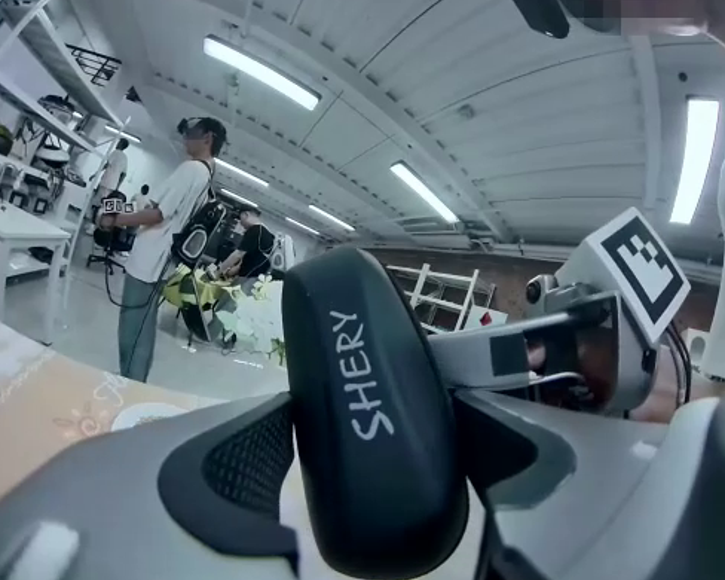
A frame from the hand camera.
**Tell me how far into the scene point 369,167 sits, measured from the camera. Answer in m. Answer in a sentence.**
I'd estimate 3.09 metres.

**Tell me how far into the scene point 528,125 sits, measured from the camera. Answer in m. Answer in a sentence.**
I'd estimate 1.33 metres.

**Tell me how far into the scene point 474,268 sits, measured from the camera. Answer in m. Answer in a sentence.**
I'd estimate 3.61 metres.

